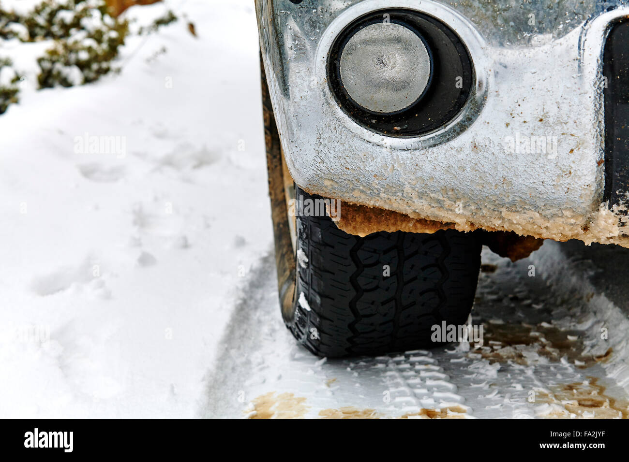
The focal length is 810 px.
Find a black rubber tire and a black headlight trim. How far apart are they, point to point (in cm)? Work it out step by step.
Black rubber tire: at (362, 279), depth ≈ 114.7 cm
Black headlight trim: at (437, 88), depth ≈ 91.2 cm
Difference in the image plane ≈ 23.9 cm
Depth difference = 114.7 − 91.2 = 23.5 cm
Straight-line distance = √(difference in the image plane² + depth difference²) = √(23.9² + 23.5²) = 33.5 cm
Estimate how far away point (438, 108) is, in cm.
91.5
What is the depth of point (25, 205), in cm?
156.4
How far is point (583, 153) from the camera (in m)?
0.879
